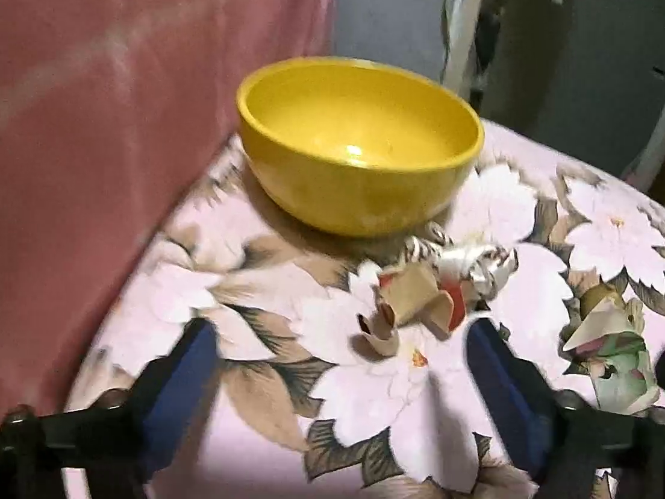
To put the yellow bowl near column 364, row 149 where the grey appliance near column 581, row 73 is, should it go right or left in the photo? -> Right.
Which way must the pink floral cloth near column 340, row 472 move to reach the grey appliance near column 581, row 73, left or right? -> Right.
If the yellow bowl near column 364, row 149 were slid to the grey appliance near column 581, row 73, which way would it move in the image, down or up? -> Up.
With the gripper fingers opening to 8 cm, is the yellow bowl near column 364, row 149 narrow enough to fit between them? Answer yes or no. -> No.
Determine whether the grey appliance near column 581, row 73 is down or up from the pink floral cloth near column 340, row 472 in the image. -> Up.
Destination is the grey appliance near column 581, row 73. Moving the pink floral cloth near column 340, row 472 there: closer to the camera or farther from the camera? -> Farther.
